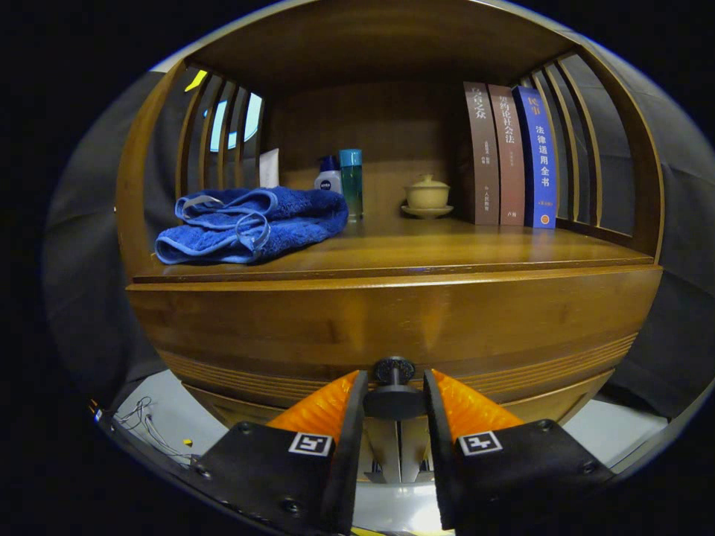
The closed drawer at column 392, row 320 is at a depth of 12.5 cm.
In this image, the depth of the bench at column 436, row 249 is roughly 16.9 cm.
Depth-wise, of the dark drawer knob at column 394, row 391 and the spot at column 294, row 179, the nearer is the dark drawer knob at column 394, row 391.
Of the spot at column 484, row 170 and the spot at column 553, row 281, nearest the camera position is the spot at column 553, row 281.
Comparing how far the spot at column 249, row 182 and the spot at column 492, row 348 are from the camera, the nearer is the spot at column 492, row 348.
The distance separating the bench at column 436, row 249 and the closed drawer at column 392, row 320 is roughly 7.6 cm.
